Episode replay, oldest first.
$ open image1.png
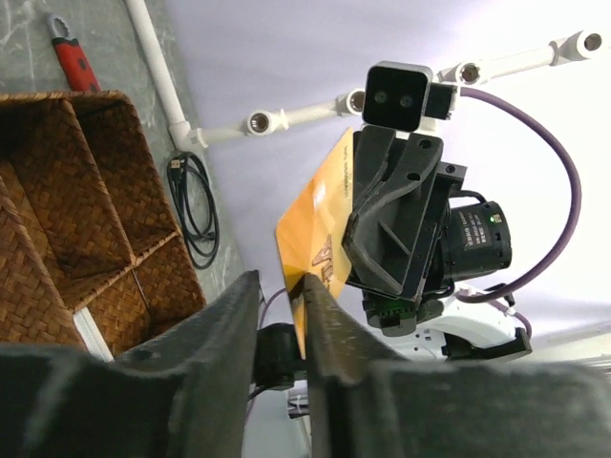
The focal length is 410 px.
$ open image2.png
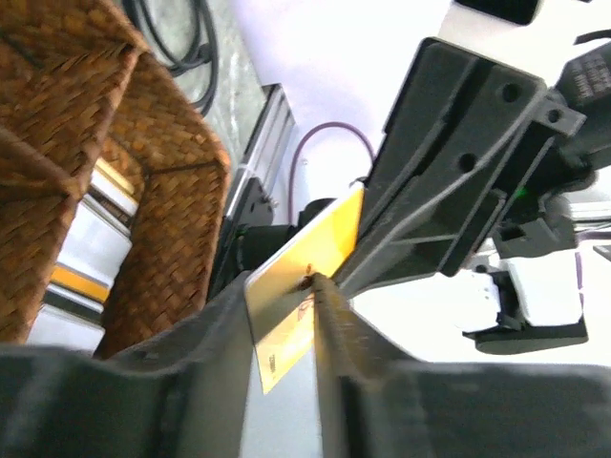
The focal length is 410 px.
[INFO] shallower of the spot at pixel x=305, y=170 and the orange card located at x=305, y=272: The orange card located at x=305, y=272.
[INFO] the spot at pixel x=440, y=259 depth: 8.2 inches.
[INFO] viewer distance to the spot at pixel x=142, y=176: 12.7 inches.
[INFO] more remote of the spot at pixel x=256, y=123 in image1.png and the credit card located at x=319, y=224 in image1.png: The spot at pixel x=256, y=123 in image1.png.
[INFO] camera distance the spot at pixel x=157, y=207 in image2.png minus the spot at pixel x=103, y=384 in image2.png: 10.8 inches.
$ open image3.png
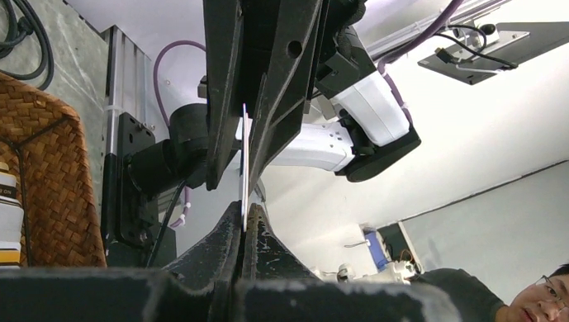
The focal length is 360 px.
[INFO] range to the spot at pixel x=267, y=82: 7.4 inches.
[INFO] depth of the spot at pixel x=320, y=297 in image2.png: 4.5 inches.
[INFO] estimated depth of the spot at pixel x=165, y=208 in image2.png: 12.2 inches.
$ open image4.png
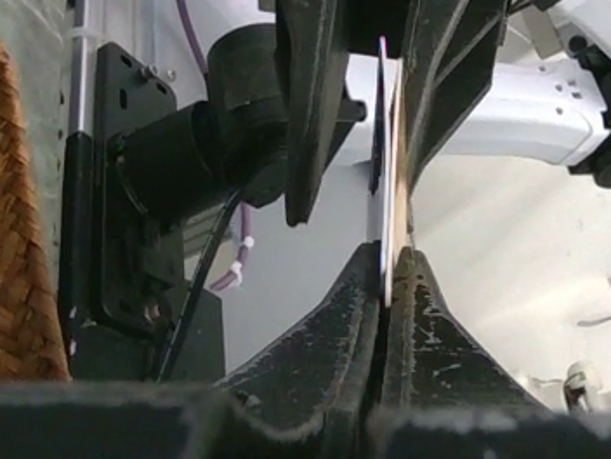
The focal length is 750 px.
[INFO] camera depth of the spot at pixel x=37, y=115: 17.6 inches.
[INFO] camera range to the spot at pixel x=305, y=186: 7.1 inches.
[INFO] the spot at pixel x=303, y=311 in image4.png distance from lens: 24.7 inches.
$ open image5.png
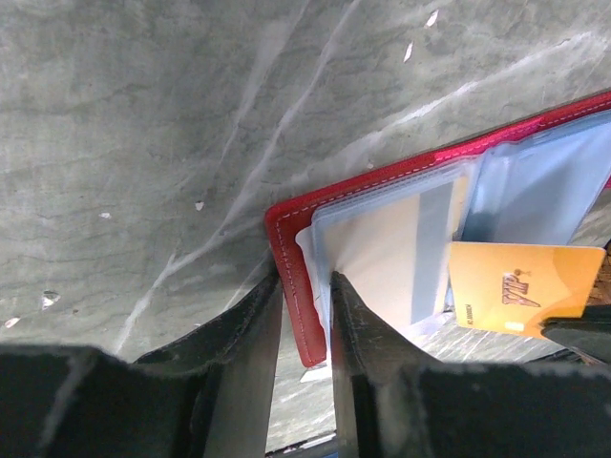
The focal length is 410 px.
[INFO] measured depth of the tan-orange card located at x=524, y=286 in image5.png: 6.7 inches.
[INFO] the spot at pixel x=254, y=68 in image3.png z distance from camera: 8.1 inches.
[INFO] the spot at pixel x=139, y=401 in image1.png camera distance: 1.6 inches.
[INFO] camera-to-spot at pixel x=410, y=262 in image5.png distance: 6.3 inches.
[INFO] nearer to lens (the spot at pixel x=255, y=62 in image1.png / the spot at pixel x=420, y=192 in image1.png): The spot at pixel x=420, y=192 in image1.png.
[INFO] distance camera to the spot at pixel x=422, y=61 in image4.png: 6.7 inches.
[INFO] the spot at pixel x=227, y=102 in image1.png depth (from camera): 32.0 inches.
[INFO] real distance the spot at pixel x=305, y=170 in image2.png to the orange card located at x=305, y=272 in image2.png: 23.4 inches.
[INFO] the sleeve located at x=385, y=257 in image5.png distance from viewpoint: 6.1 inches.
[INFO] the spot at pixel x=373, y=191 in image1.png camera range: 8.6 inches.
